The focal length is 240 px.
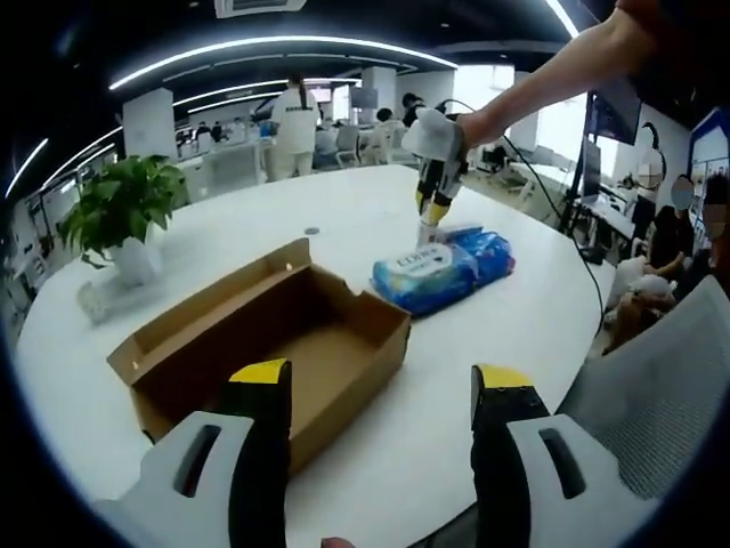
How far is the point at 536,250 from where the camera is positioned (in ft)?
1.743

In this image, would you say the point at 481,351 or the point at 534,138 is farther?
the point at 534,138

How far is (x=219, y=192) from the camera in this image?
1543mm

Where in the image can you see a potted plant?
(120, 211)

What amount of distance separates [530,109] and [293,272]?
1.336 ft

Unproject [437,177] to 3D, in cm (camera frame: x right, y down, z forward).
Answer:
(10.9, -15.2, 39.7)

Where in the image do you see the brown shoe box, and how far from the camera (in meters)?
[268, 343], 0.288 meters

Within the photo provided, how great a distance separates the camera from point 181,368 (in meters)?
0.185

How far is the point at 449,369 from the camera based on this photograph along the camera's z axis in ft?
0.914

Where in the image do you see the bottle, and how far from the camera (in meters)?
(427,236), 0.445 meters

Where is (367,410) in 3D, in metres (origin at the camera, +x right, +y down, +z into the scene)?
(-0.008, 0.162, 0.234)

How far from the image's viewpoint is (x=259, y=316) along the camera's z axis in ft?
0.872

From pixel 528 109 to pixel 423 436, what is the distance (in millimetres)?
442

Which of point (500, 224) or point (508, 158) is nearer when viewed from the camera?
point (500, 224)

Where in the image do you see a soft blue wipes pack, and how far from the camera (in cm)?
[428, 268], 34.8 cm

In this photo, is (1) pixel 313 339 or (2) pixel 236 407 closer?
(2) pixel 236 407

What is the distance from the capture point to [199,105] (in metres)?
3.873

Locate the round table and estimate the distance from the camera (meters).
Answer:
(342, 217), 0.650 meters

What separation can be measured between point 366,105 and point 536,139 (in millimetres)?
3338

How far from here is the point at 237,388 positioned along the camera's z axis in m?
0.081

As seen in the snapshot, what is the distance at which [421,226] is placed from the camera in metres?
0.440

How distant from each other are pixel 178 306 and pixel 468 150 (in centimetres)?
51.8
